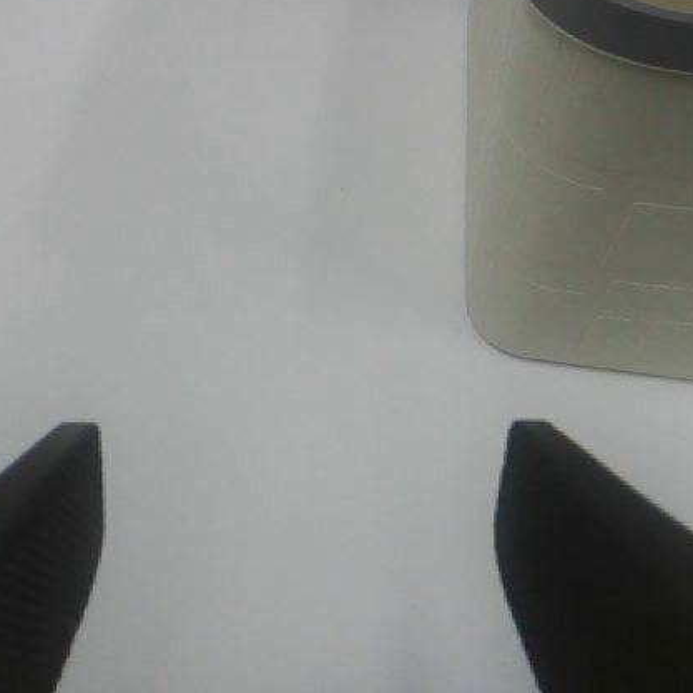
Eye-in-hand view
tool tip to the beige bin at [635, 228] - 10.3 in.
